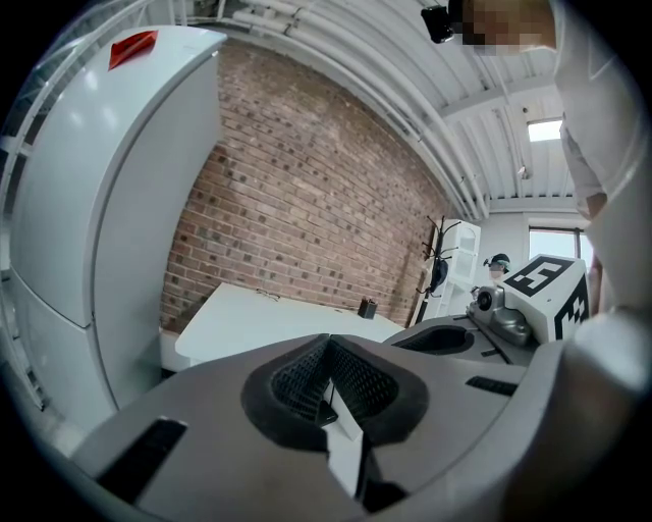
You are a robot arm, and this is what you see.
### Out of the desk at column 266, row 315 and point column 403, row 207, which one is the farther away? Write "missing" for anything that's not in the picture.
point column 403, row 207

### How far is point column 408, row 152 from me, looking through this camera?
roughly 1.36 m

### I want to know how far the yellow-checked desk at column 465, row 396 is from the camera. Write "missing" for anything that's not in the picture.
missing

